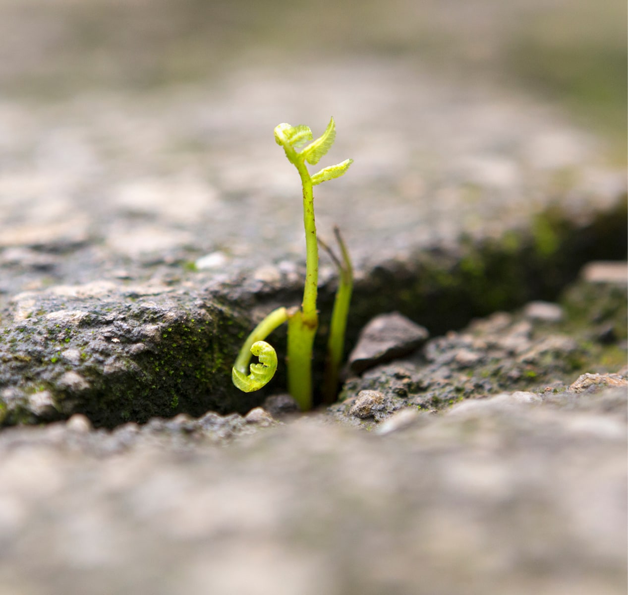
What's the additional depth of the small pebble at (543, 312) compared with the slender plant stalk at (337, 319)?
A) 0.085 m
B) 0.042 m
C) 0.021 m
C
Where along the depth axis is the coiled fiddlehead at (261, 353), counting from the camera?
A) 0.072 m
B) 0.026 m
C) 0.120 m
D) 0.043 m
C
How far off is the gray rock at (385, 341) from whoever took this picture?
A) 0.138 m
B) 0.066 m
A
The unfurling frond at (256, 369) closer than 0.2 m to the lens?
A) Yes
B) No
A
